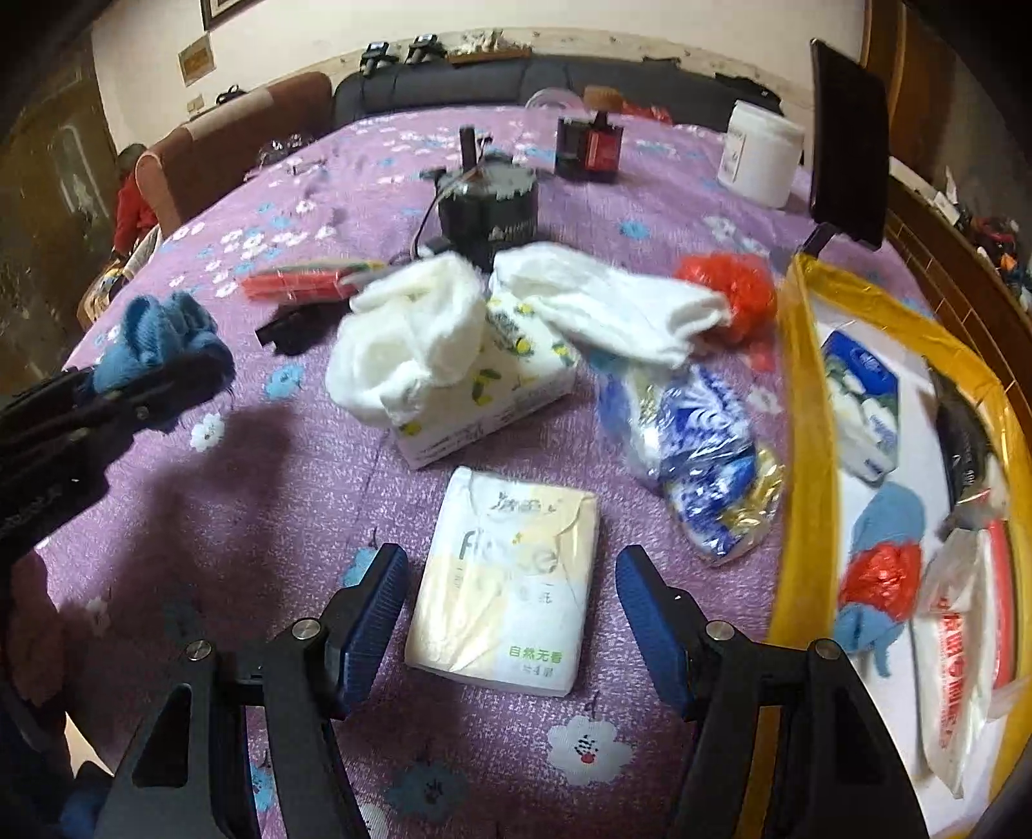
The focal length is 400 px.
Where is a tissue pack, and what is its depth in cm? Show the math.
Position in the image: (507, 585)
Endpoints: (425, 568), (589, 599)
Apparent size = sqrt((589 - 425)^2 + (599 - 568)^2) = 167 px
Real size ≈ 4.8 cm
Distance from the camera = focal length * real size / apparent size = 400 * 4.8 / 167 = 11.5 cm
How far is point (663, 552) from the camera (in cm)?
12.6
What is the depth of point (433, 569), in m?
0.11
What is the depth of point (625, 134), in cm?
40.5
